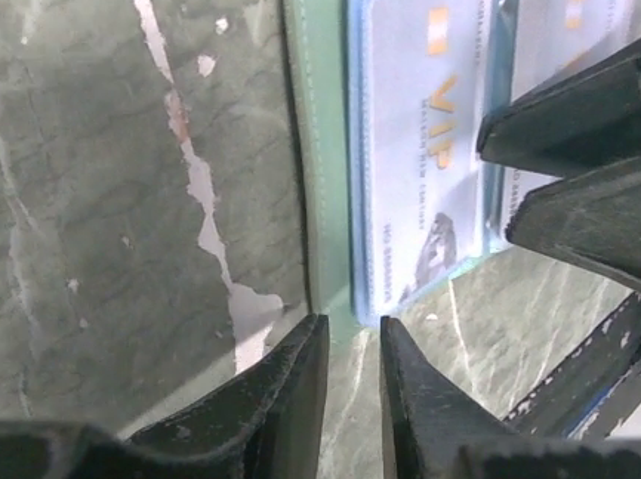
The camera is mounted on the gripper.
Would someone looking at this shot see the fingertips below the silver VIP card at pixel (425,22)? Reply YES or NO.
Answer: YES.
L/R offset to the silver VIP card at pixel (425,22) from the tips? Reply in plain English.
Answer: The side offset from the fingertips to the silver VIP card at pixel (425,22) works out to 10 millimeters to the right.
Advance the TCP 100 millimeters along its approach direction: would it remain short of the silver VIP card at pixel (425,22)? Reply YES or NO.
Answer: NO
